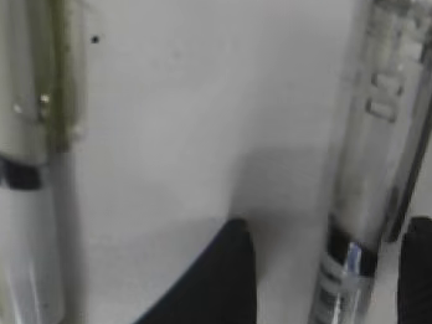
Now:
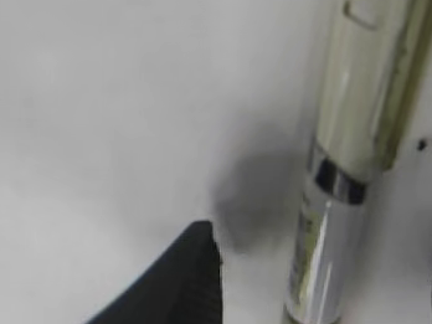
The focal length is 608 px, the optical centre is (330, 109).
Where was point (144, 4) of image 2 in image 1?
out of view
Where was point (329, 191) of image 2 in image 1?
moved
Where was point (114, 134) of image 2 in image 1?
out of view
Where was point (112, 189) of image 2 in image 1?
out of view
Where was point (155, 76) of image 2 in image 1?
out of view
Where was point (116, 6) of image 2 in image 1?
out of view
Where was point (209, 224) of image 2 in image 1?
on the gripper
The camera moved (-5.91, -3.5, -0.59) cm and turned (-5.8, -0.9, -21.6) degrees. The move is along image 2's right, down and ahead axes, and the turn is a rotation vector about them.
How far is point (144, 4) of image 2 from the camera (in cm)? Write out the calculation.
Same point in image 1: out of view, so can't triangulate
Depth by eye ≈ 9.9 cm
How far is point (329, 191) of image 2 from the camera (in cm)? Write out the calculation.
Same point in image 1: it moved, so can't triangulate
Depth by eye ≈ 10.7 cm
